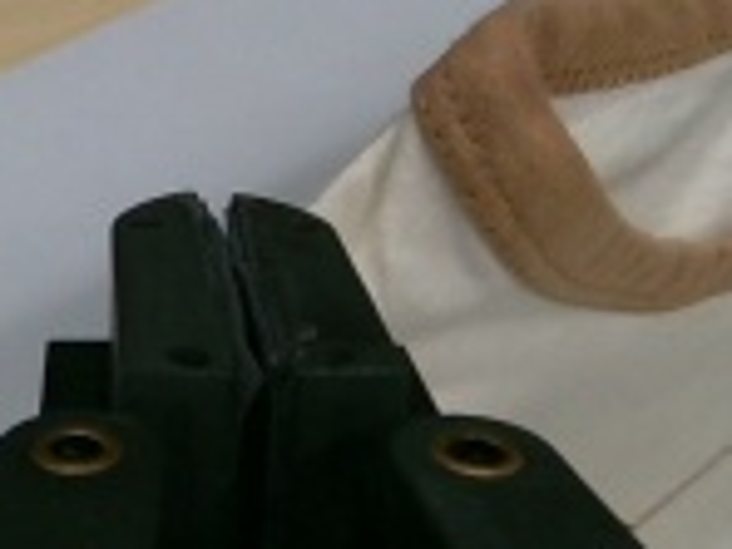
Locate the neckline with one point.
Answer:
(630, 244)

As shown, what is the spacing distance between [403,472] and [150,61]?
0.899 ft

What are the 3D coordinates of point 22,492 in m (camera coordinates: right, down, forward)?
(-0.023, 0.014, 0.068)

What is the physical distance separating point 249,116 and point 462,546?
26.9cm

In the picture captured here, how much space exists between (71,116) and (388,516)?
25.9cm

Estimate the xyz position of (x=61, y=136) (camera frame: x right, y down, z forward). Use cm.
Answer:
(-9.0, -4.1, 30.8)

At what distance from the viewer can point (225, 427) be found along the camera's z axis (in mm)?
84

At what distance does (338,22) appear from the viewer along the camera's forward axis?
35.2 cm

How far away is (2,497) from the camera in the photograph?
67mm

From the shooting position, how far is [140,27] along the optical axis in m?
0.335

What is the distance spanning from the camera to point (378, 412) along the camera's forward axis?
0.282 feet

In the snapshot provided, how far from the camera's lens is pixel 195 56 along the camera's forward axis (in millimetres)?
333

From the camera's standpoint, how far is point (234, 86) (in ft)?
1.085

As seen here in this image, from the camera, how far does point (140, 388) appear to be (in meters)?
0.083
